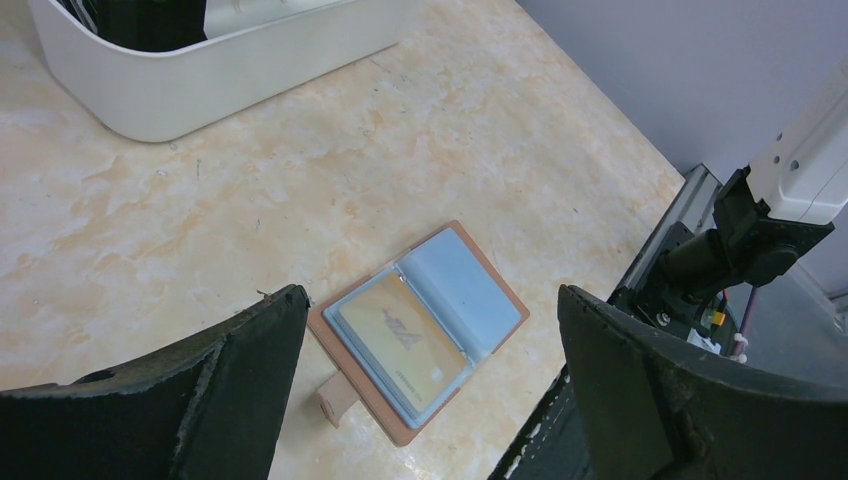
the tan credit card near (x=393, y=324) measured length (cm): 8.5
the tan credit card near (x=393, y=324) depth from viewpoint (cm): 29.6
